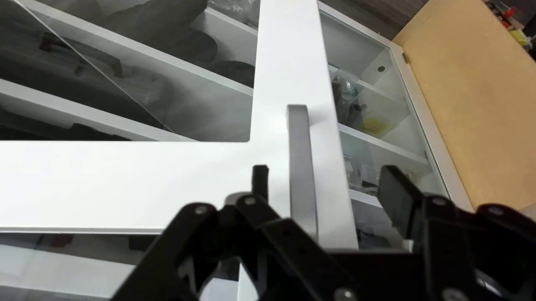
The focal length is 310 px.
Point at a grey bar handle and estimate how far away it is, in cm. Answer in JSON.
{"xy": [302, 176], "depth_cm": 16.9}
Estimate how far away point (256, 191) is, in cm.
13.3
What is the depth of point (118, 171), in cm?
19.1
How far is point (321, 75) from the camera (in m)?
0.26
